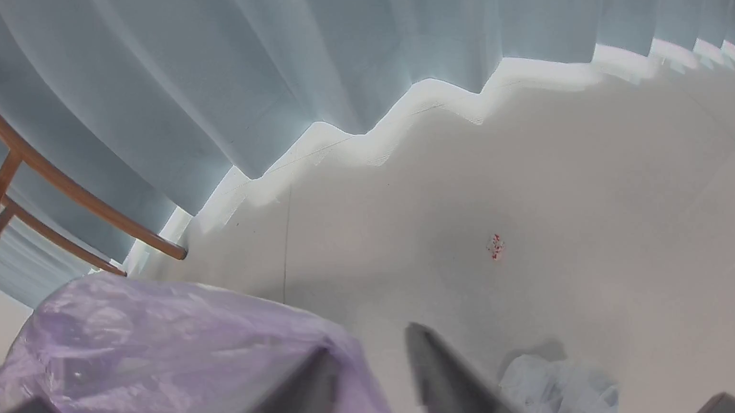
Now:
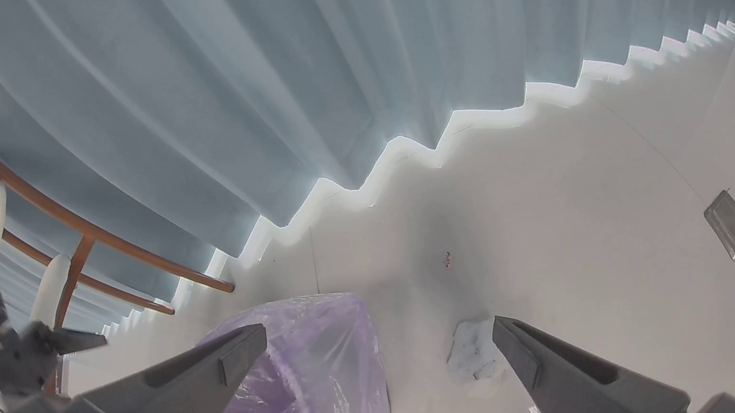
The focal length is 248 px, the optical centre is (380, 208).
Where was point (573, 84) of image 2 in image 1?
[645, 53]
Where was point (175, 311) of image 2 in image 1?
[127, 275]
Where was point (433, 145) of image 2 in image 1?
[476, 88]
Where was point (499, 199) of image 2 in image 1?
[569, 169]
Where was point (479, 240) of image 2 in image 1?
[543, 223]
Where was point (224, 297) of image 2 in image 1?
[172, 265]
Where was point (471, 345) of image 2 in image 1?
[536, 401]
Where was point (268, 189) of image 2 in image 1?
[242, 123]
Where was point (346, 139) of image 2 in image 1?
[358, 59]
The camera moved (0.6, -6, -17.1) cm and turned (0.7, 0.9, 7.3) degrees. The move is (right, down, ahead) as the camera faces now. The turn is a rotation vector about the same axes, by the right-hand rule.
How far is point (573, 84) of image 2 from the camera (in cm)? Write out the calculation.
In image 1: (645, 53)
Lens distortion: too large to triangulate
Depth ≈ 48.4 cm
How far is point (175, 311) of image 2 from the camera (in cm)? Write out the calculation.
In image 1: (127, 275)
Lens distortion: too large to triangulate
Depth ≈ 63.3 cm
